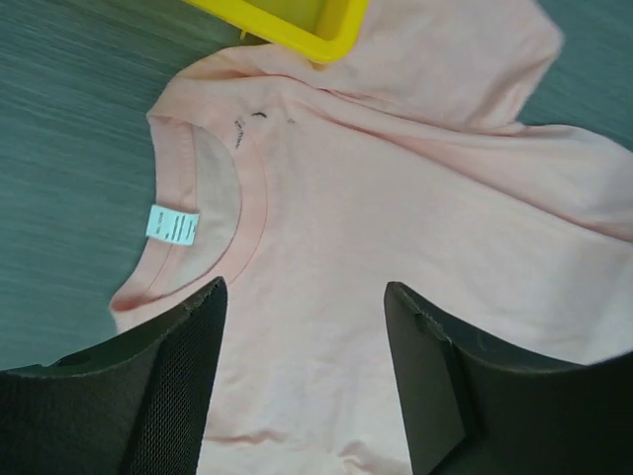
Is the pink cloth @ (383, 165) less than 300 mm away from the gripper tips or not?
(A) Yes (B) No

A

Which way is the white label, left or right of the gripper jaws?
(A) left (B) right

A

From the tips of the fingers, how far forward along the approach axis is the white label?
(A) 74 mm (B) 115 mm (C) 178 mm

B

